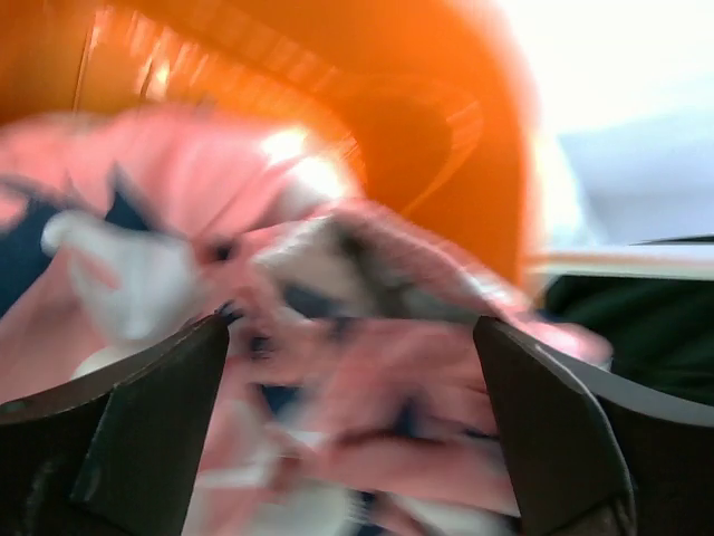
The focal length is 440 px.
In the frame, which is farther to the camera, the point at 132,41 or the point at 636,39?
the point at 636,39

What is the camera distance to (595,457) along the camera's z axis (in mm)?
78

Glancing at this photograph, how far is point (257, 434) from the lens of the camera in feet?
0.481

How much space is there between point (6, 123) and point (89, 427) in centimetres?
20.4

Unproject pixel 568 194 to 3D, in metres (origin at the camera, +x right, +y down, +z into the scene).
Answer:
(0.345, -0.127, 0.712)

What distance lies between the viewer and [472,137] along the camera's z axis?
0.280 m

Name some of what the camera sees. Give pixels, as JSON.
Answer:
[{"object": "blurred pink shorts", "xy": [368, 380]}]

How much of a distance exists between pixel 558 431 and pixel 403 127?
249 mm

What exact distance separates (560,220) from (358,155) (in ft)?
1.554

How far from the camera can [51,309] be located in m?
0.120

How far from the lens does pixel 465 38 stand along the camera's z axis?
0.231 m

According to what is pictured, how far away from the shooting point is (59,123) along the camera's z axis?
0.220 metres

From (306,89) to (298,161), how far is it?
0.141 m

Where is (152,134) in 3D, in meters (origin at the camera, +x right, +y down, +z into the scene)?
(-0.072, -0.048, 0.151)

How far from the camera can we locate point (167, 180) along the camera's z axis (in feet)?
0.484

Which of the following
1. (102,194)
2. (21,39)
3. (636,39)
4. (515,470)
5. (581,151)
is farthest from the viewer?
(581,151)

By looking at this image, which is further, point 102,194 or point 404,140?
point 404,140

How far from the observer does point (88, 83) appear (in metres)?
0.227
